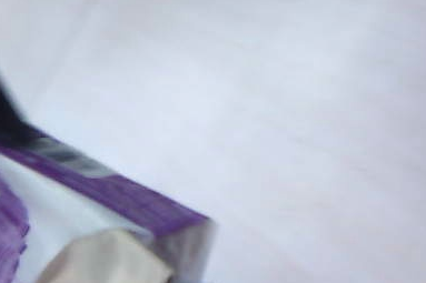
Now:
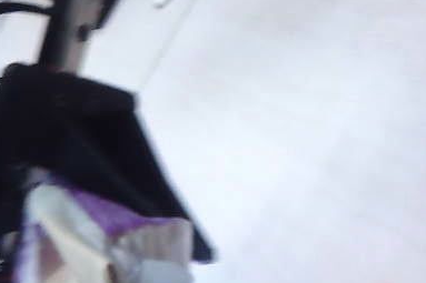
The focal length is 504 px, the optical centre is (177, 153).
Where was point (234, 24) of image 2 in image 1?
out of view
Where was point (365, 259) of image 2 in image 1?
[300, 180]
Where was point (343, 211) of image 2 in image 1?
[279, 135]
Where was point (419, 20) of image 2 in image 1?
out of view
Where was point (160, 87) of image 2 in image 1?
[97, 21]
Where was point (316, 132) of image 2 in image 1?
[254, 58]
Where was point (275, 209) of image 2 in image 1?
[212, 138]
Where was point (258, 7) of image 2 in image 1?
out of view
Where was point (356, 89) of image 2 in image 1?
[294, 11]
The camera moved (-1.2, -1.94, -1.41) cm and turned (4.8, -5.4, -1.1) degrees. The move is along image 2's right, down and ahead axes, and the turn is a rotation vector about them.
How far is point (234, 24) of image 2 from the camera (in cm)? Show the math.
Match in image 1: out of view, so can't triangulate
Depth ≈ 46.9 cm
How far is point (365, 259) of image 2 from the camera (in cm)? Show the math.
Match in image 1: (300, 180)
Lens distortion: small
Corrected for the turn = (300, 180) rotated by (-4.8, 5.4, 1.1) degrees = (352, 227)
Shift in y = 227 − 259 = -32 px
Pixels from centre = 227 − 153 = 74 px
Depth = (focal length × move down − pixels from centre × move ahead) / shift = (504 × (-1.94) − 74 × (-1.41)) / (-32) = (-977.76 − (-104.34)) / (-32) = -873.42 / (-32) = 27.3 cm
